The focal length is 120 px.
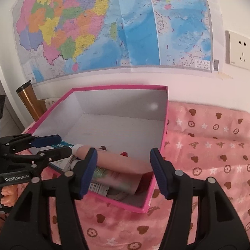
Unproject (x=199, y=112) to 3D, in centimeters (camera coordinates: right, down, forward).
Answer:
(19.2, -2.9, 25.9)

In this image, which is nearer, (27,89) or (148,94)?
(148,94)

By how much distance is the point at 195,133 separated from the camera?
276 mm

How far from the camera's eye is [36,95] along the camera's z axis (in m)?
0.573

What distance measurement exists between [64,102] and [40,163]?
0.253 m

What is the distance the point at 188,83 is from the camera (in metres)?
0.252

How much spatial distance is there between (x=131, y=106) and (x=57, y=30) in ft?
1.227

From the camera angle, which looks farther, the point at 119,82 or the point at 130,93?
the point at 119,82

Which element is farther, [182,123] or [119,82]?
[119,82]

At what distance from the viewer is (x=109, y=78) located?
331mm

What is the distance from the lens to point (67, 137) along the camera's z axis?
0.337 m

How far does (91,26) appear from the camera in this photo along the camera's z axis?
23.0 centimetres

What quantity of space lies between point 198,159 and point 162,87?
0.591 ft

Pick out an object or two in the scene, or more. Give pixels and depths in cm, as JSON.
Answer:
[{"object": "pink patterned cloth", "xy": [214, 153], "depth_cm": 21.2}, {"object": "gold-brown flask", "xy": [30, 101], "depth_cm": 38.9}, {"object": "map", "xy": [108, 34], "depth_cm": 23.7}]

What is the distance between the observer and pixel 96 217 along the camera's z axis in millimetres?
164

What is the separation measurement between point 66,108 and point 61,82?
167mm

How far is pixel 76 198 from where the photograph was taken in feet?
0.205

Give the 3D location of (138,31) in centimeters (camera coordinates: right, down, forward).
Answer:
(3.2, -21.5, 21.0)
